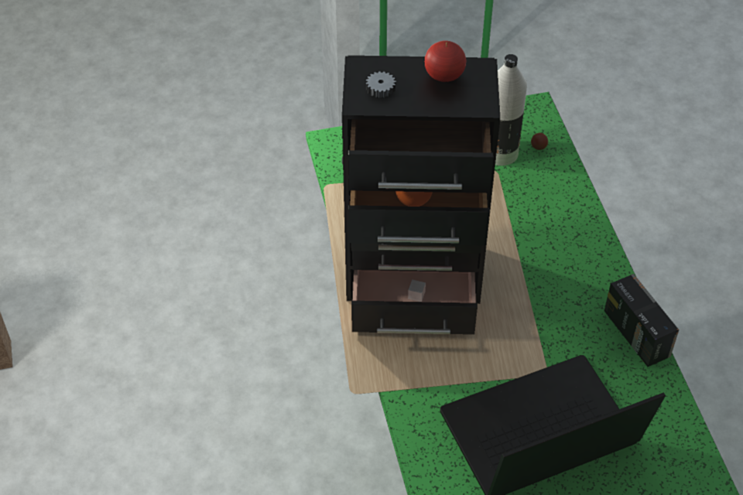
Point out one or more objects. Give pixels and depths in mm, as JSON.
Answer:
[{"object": "box", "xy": [641, 320], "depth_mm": 2692}, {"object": "bottle", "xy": [510, 110], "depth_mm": 2977}]

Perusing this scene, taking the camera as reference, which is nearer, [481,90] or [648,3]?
[481,90]

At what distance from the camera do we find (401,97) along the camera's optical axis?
243.8 centimetres

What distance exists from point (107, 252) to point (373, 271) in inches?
60.37

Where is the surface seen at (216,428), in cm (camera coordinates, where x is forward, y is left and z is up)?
(372.4, 45.6, -53.1)

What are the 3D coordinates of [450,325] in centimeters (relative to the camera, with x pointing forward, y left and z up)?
(275.3, -17.0, -16.9)

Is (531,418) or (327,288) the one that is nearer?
(531,418)

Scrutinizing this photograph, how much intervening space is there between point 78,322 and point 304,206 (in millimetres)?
843

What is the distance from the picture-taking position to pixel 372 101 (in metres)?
2.430

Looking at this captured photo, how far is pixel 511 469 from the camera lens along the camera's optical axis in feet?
7.951

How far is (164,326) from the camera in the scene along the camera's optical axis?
12.998ft

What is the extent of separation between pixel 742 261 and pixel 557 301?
59.20 inches

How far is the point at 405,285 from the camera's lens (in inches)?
112.70

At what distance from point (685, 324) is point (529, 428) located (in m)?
1.499

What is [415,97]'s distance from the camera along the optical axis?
2.438 m

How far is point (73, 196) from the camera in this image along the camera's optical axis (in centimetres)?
431.2

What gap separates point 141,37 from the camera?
4835 millimetres

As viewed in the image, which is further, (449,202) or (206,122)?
(206,122)
